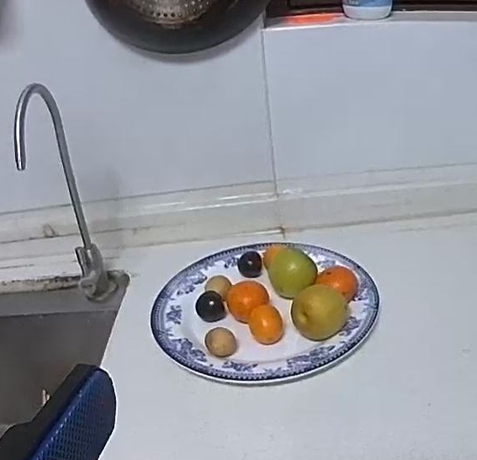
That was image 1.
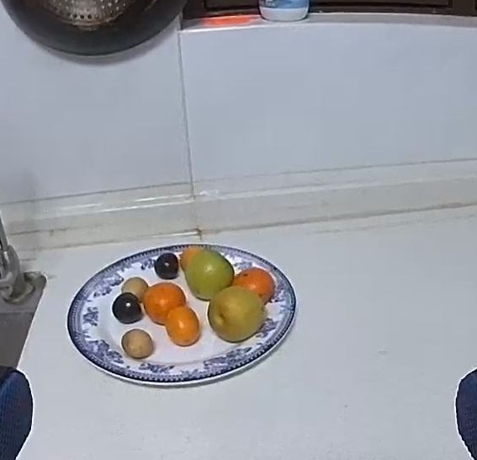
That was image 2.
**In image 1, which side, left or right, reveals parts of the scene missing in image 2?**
Left

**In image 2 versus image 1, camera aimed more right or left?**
Right

